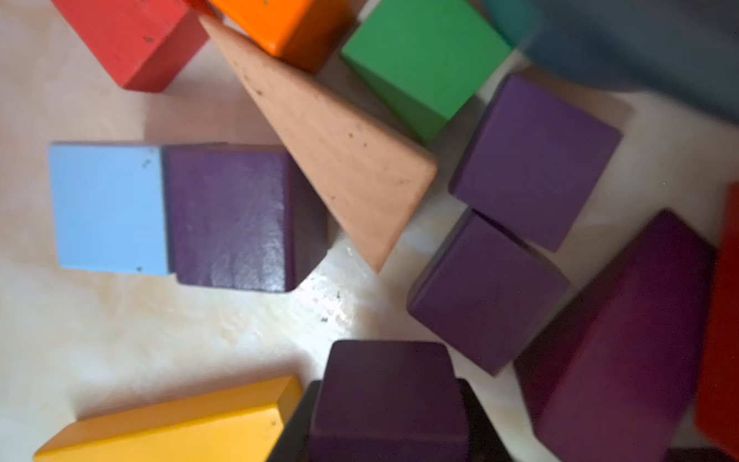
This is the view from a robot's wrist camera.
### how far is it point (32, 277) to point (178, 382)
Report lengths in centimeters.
Roughly 6.1 centimeters.

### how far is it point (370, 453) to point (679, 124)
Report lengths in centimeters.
Roughly 10.3 centimeters.

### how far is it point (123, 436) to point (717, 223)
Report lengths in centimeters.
Roughly 17.9 centimeters.

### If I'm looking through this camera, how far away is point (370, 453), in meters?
Roughly 0.073 meters.

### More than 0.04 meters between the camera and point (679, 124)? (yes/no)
Yes.

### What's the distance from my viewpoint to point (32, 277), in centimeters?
Roughly 13.3 centimeters.

